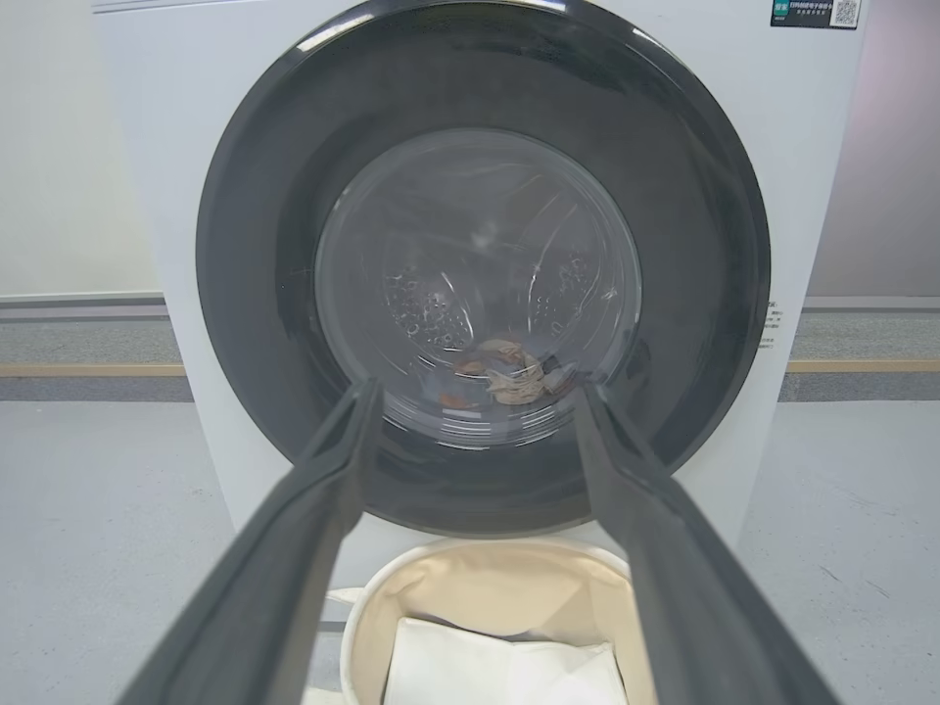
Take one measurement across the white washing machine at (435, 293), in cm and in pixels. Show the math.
Actual size ≈ 59.1 cm
Edge pixels: (164, 293), (804, 293)
Size in pixels = 804 − 164 = 640 px
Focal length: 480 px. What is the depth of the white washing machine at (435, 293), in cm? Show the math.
Depth = focal length × actual size ÷ size in pixels = 480 × 59.1 ÷ 640 = 44.3 cm
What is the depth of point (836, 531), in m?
0.81
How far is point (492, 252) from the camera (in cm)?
46.7
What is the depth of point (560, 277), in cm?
46.5
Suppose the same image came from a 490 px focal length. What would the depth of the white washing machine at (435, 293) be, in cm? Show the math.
Depth = focal length × actual size ÷ size in pixels = 490 × 59.1 ÷ 640 = 45.2 cm
